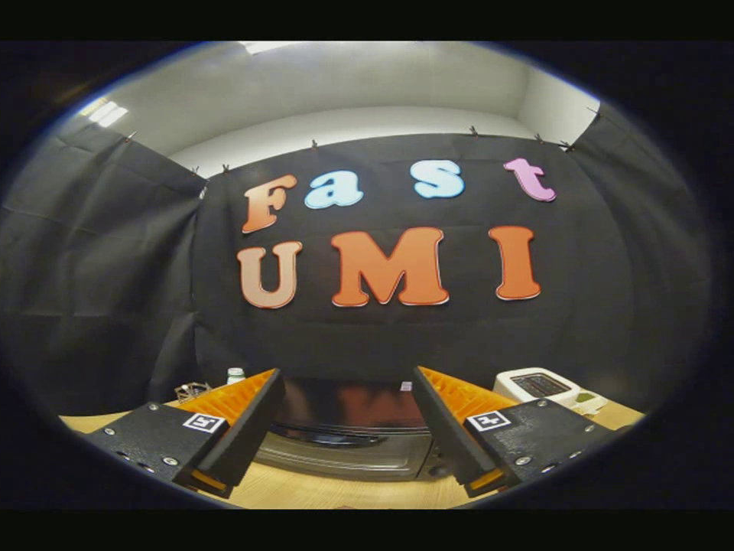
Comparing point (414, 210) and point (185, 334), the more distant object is point (185, 334).
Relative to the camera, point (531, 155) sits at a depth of 74.2 cm.
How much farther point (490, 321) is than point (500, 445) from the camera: 67.6 cm.
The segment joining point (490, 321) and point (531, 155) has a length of 78.3 cm.
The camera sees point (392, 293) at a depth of 81.8 cm.
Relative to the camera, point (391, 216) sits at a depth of 85.3 cm.
